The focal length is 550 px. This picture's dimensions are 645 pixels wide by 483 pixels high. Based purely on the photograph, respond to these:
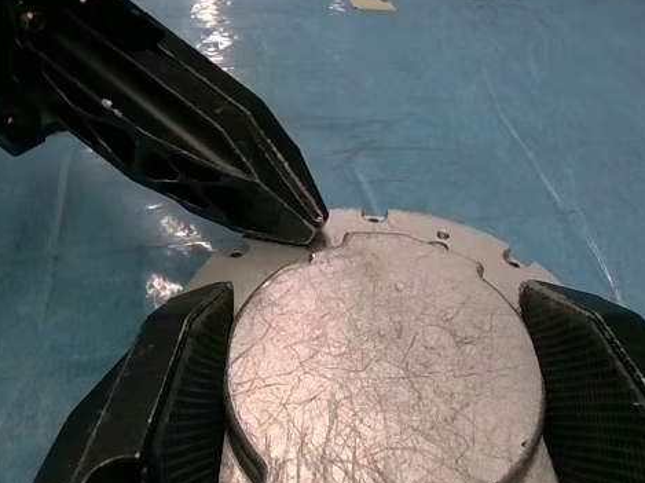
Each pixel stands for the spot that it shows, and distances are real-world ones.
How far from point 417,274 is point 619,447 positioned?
4.4 centimetres

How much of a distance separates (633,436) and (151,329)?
64 mm

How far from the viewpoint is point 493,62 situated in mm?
264

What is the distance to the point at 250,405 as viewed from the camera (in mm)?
79

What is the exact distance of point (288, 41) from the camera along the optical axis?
25.6 centimetres

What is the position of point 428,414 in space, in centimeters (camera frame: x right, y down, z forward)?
(1.5, 2.5, 7.9)

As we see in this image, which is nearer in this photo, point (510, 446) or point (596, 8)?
point (510, 446)

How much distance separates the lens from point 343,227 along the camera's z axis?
11.6 centimetres

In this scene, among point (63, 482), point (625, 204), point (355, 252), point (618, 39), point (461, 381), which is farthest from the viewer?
point (618, 39)

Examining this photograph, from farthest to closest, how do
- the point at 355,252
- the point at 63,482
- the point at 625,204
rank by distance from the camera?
the point at 625,204, the point at 355,252, the point at 63,482

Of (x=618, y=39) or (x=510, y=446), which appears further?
(x=618, y=39)

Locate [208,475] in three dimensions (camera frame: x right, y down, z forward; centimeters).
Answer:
(-1.6, 3.2, 7.3)

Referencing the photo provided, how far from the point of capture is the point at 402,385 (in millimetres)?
82

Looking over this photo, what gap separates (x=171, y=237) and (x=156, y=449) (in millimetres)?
107

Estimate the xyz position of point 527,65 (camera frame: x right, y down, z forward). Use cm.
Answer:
(9.9, -8.5, 26.5)

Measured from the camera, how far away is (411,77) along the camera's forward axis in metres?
0.244

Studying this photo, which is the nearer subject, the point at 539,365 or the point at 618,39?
the point at 539,365

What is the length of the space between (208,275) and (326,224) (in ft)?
0.089

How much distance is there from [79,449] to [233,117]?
71 millimetres

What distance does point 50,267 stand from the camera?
5.83 inches

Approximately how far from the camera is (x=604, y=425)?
7.1cm

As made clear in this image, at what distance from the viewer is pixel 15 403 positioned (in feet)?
0.392

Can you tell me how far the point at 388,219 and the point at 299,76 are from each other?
0.441 ft
